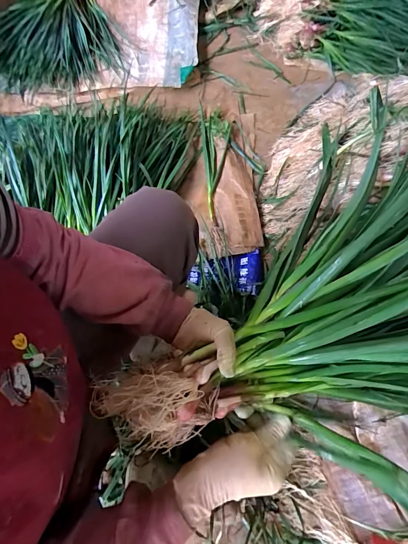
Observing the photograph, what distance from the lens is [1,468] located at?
0.619 ft

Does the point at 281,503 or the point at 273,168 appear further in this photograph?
the point at 273,168

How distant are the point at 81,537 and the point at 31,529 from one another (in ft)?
0.345

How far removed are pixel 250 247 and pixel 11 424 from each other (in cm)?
69.9

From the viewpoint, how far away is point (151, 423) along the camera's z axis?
32.8 centimetres

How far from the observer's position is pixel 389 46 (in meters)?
0.966

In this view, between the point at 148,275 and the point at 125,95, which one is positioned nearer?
the point at 148,275

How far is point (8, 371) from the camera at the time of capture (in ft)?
0.694

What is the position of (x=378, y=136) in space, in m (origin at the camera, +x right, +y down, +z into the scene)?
(0.261, -0.204, 0.456)

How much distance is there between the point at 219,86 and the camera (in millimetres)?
1020

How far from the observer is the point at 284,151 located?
0.878 m

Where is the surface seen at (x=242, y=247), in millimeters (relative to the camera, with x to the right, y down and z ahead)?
(100, -67, 816)

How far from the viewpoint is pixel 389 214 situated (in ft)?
1.504

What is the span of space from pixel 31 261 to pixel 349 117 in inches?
27.57

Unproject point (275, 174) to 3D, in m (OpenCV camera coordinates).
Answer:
(0.202, -0.280, 0.869)

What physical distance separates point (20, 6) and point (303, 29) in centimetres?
101.5

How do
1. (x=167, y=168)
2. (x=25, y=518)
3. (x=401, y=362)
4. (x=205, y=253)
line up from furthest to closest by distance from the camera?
(x=167, y=168)
(x=205, y=253)
(x=401, y=362)
(x=25, y=518)

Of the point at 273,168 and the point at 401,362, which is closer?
the point at 401,362

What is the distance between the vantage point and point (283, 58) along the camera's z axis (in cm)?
108.4

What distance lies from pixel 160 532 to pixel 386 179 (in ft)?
1.728

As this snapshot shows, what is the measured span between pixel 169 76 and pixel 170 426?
1059mm

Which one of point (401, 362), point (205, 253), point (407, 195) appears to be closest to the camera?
point (401, 362)

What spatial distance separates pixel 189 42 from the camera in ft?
3.541
